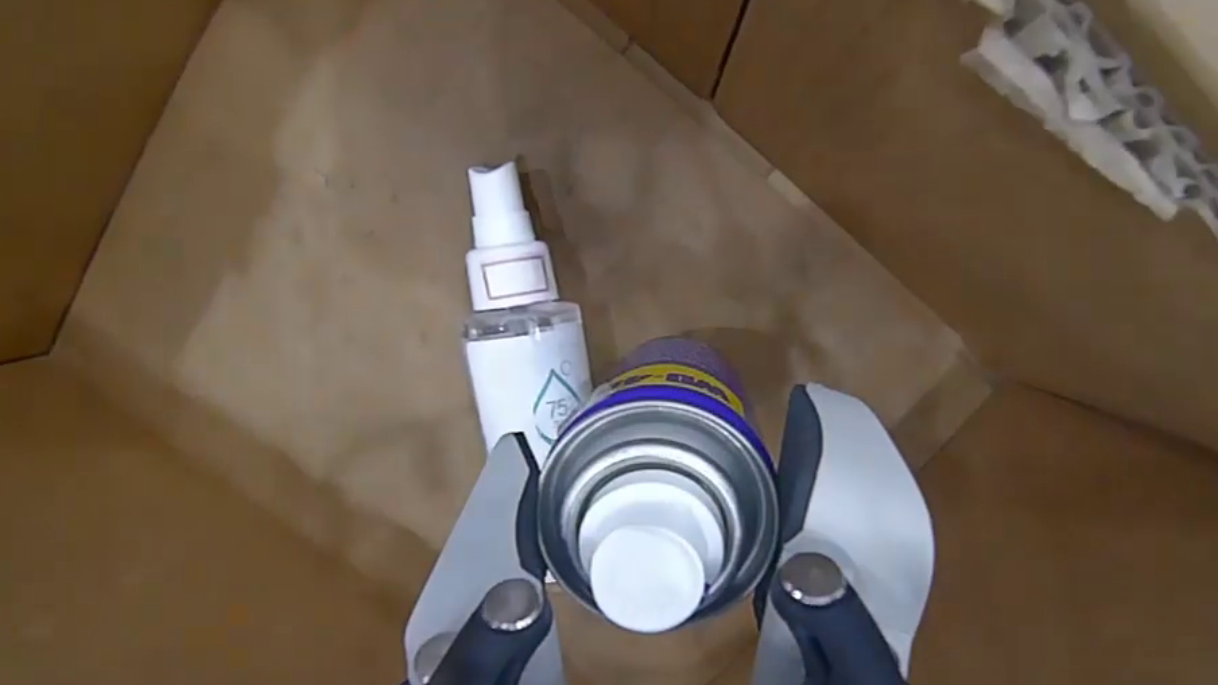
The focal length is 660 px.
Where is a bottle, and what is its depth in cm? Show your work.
Pixel: (524, 348)
Edges: (465, 321), (576, 305)
Apparent size = √((576 - 465)² + (321 - 305)²) = 112 px
True size ≈ 3.5 cm
Depth = focal length · true size / apparent size = 660 · 3.5 / 112 = 20.6 cm
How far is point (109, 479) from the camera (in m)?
0.211
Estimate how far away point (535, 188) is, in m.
0.225
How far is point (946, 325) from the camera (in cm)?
23.6
